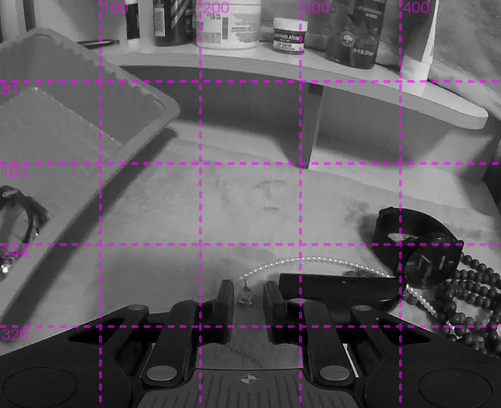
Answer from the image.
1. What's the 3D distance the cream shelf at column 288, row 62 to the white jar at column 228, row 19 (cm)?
Just about 6.9cm.
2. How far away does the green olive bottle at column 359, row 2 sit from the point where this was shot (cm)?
About 18.7cm from the camera.
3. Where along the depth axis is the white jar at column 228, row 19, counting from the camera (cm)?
Roughly 22.1cm from the viewpoint.
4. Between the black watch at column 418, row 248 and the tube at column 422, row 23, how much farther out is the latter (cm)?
About 2.9cm further away.
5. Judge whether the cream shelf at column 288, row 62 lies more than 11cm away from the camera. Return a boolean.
True
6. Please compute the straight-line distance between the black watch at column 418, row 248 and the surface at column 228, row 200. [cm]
My estimate is 14.1cm.
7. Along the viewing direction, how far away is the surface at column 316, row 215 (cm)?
Estimated at 22.0cm.
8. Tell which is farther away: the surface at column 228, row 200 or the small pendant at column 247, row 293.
The surface at column 228, row 200.
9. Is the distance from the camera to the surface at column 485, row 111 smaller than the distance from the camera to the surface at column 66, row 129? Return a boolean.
True
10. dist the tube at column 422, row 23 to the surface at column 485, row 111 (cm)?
I get 10.0cm.
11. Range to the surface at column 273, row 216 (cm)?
It's roughly 21.6cm from the lens.
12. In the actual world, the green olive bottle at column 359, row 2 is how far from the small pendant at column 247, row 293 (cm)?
roughly 23.5cm
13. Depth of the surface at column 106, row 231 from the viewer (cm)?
That's 19.6cm.
